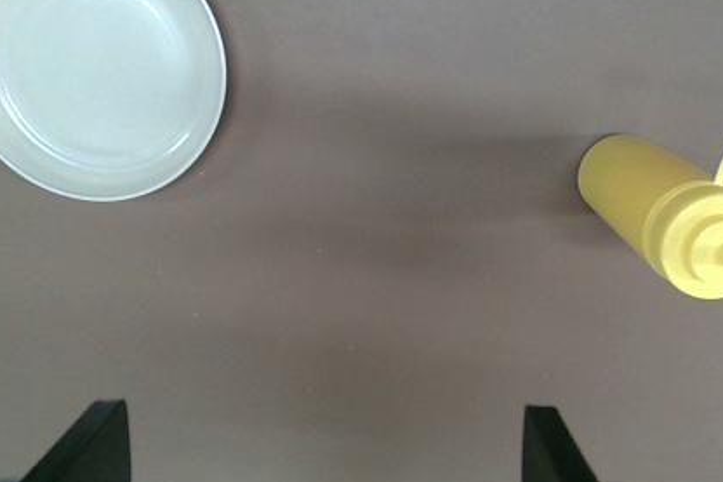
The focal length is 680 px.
how much distance between gripper fingers and the yellow squeeze bottle seen at (706,235) Answer: 26.7 centimeters
How far is the cream-white plate seen at (87,53) from me, looking through this camera? Answer: 49.7 centimeters
how much up/down does the arm need to go, in the end effector's frame, to face the cream-white plate seen at (87,53) straight on Answer: Up 11.2 centimeters
Tell me the sideways offset of the cream-white plate seen at (87,53) relative to the end effector. Answer: Left 20.0 centimeters
